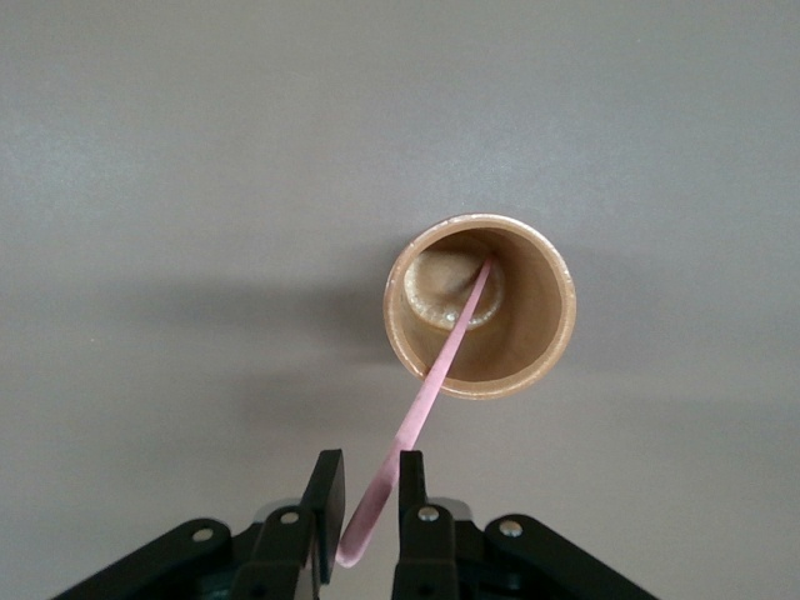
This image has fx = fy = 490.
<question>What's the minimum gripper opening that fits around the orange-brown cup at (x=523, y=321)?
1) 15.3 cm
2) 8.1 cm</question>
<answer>2)</answer>
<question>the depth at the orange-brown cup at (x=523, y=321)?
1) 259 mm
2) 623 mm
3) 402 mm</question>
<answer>1)</answer>
